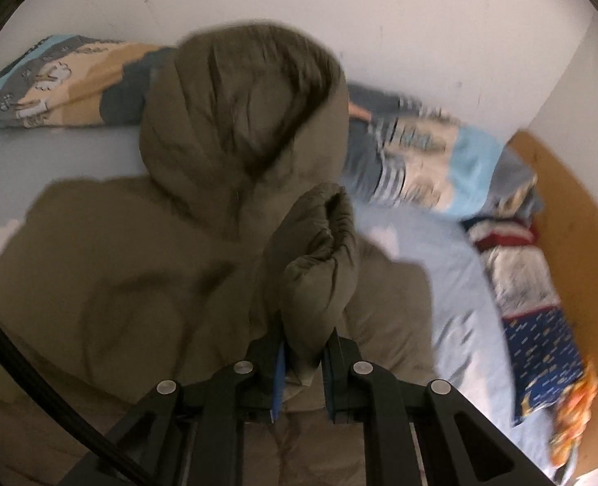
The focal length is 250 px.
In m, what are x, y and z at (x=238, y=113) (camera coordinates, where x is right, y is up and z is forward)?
(-0.086, 0.184, 0.317)

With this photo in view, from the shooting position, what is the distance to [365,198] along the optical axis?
1.530 ft

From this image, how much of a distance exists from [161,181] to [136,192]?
0.119 feet

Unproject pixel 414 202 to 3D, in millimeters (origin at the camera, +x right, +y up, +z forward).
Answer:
(241, 87, 486)

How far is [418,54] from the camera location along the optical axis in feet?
2.017

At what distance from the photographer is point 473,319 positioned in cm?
38.9

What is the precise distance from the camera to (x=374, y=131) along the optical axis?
19.55 inches

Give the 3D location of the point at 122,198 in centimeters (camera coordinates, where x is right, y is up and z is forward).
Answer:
(-21.6, 5.6, 25.1)

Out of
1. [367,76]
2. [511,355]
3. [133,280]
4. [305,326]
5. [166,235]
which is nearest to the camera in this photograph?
[305,326]

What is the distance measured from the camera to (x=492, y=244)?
540 mm

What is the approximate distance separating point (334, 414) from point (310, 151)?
0.294 meters

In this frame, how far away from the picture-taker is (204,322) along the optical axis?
0.640 ft

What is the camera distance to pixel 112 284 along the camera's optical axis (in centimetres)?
18.2

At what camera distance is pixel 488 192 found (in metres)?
0.469

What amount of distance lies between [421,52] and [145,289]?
0.979 metres

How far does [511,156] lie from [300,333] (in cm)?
70.2

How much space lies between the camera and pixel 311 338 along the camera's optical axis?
0.300 ft

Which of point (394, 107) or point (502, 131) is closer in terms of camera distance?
point (394, 107)

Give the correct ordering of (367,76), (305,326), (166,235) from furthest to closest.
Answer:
(367,76), (166,235), (305,326)

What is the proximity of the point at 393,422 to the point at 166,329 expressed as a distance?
19.0 cm

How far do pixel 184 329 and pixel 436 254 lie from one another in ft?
1.596

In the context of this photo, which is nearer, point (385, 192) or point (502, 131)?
point (385, 192)

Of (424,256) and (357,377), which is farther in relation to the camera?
(424,256)
